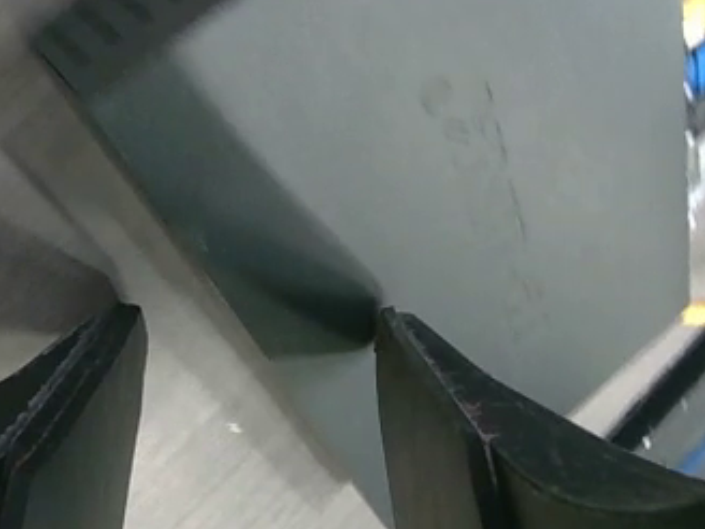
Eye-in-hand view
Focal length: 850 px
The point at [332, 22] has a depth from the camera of 11.3 centimeters.
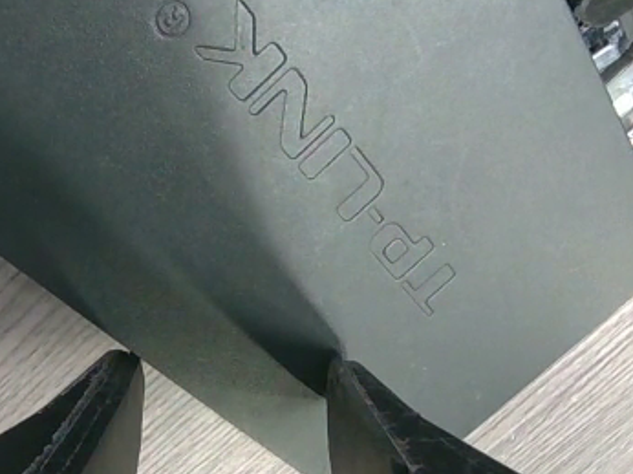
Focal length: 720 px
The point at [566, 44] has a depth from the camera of 13.9 centimeters.
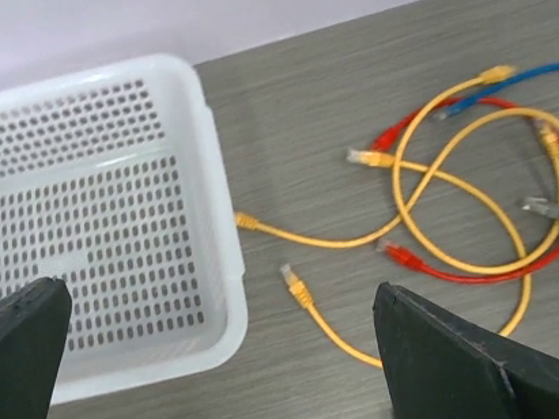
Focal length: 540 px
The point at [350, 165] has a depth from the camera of 52.6 centimeters.
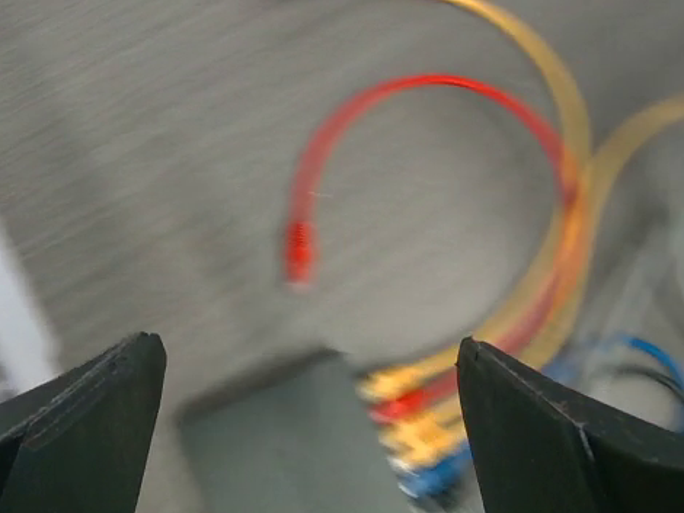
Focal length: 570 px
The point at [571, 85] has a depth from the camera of 38.8 centimeters.
